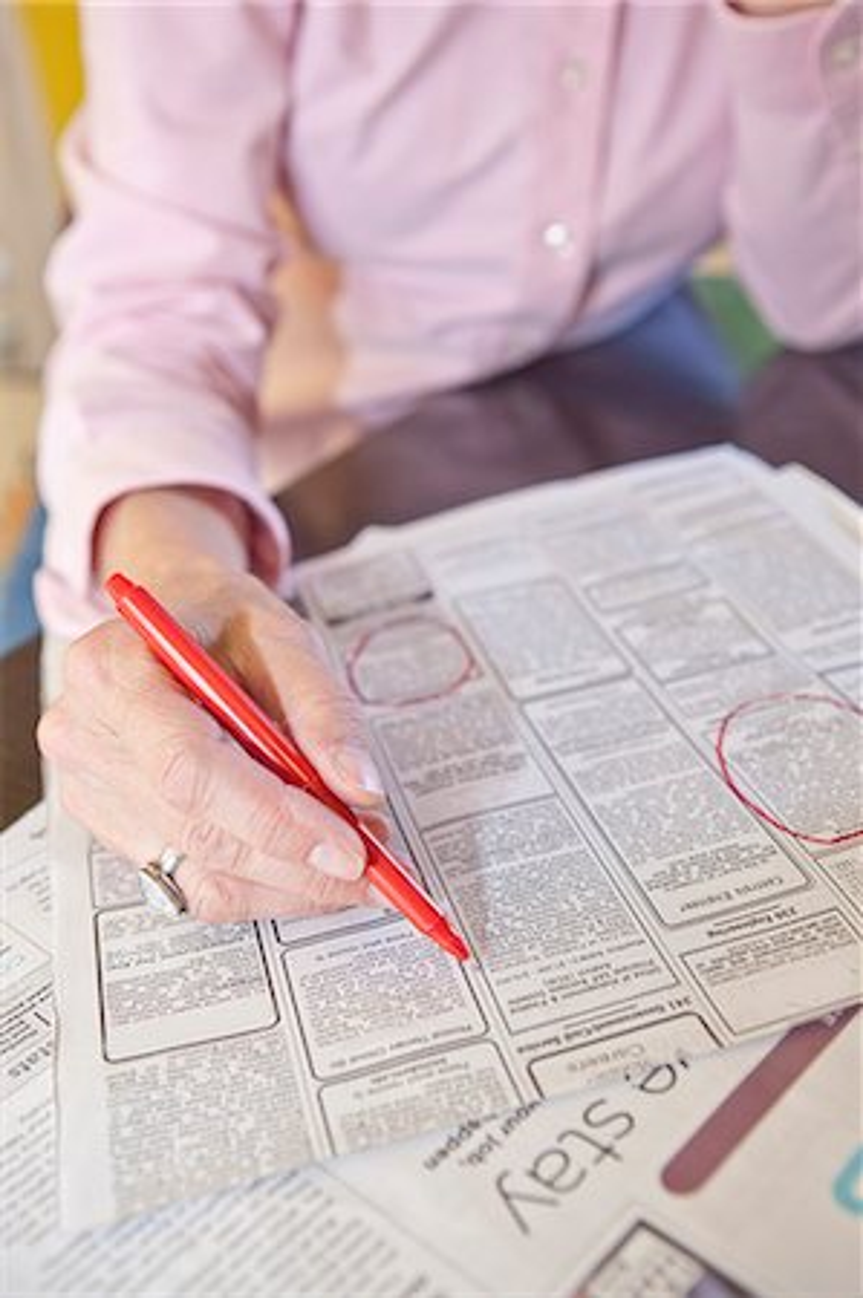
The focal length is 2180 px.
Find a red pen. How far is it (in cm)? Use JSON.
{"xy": [269, 748], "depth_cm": 55.5}
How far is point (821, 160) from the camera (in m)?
0.765
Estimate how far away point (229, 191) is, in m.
0.755
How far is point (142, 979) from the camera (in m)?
0.538
